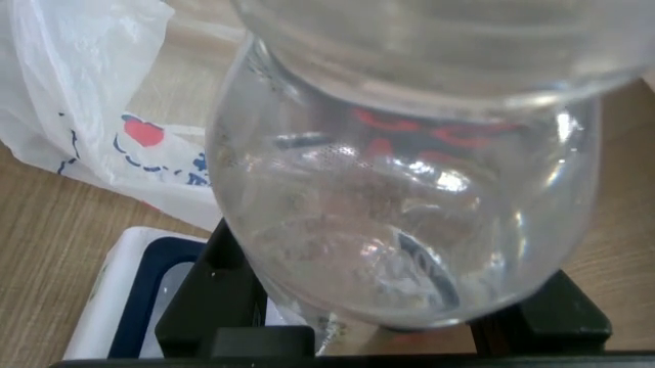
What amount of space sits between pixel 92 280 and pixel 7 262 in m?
0.041

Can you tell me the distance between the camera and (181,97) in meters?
0.297

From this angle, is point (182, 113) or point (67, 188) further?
point (182, 113)

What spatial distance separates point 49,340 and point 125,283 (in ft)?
0.206

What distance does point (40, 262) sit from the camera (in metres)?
0.188

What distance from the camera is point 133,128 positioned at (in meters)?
0.246

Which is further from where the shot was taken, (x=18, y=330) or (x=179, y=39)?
(x=179, y=39)

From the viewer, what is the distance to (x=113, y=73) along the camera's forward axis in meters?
0.172

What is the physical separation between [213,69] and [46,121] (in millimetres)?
156

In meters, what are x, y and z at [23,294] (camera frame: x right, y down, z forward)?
(-0.163, 0.061, 0.177)

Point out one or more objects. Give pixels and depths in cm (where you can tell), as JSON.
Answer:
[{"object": "clear bottle", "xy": [409, 204]}, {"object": "bag", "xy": [92, 102], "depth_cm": 15.1}, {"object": "scanner", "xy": [133, 302], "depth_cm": 15.5}]

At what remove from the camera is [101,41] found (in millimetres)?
173

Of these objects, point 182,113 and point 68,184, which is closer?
point 68,184

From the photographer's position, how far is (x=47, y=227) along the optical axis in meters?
0.198

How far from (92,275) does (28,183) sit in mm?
71

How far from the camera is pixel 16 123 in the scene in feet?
0.659

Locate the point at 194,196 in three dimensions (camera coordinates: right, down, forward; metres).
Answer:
(-0.071, 0.008, 0.179)

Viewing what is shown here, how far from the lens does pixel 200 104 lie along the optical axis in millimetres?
302
